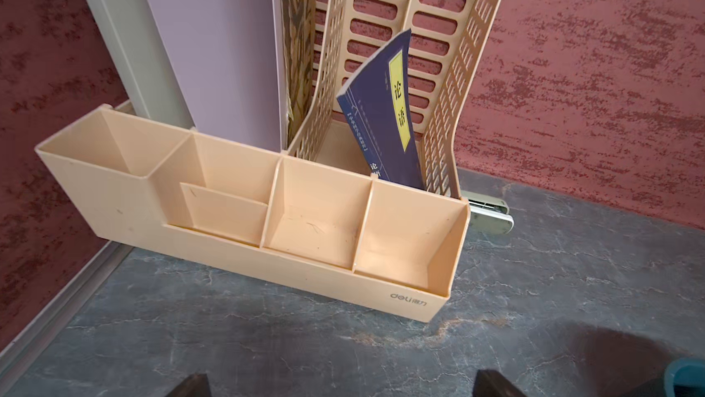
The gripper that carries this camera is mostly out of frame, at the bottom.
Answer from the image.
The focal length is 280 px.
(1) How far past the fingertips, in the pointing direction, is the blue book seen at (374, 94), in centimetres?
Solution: 20.0
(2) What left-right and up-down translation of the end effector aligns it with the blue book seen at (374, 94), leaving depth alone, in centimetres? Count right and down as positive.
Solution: [2.8, -7.5]
